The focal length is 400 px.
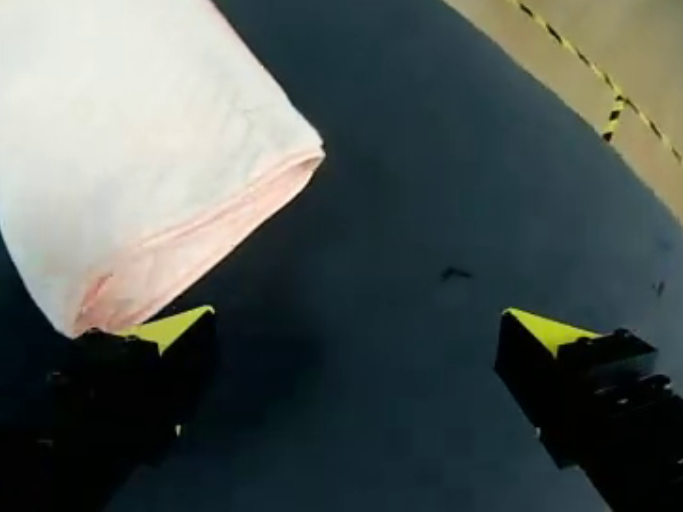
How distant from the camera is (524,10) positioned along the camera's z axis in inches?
53.99

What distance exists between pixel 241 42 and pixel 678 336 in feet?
1.37

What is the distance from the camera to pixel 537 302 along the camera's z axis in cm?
22.9

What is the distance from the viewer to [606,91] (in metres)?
1.31

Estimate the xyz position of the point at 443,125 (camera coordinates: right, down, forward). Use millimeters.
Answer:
(69, -88, 252)

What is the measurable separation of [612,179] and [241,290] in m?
0.29

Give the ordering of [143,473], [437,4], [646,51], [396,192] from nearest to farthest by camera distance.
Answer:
[143,473], [396,192], [437,4], [646,51]

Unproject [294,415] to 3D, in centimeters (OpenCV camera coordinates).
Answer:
(-2.5, 8.3, 19.4)

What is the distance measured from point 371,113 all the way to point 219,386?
19.0 centimetres

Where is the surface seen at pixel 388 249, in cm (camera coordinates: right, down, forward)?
(2.7, -0.4, 22.5)

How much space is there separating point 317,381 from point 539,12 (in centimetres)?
189.4

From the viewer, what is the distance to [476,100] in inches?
10.35

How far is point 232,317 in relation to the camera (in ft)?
0.67

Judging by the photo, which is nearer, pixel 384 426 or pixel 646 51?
pixel 384 426

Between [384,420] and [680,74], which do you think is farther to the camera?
[680,74]

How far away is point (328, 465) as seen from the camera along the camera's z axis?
18.9 cm

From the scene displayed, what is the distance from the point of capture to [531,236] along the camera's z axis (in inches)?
9.47

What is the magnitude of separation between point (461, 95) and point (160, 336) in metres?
0.26

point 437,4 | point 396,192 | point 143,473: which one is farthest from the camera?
point 437,4

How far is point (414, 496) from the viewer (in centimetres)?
18.9

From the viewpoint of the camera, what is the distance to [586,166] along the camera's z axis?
0.27 meters

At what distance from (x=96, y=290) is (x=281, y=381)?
0.338ft
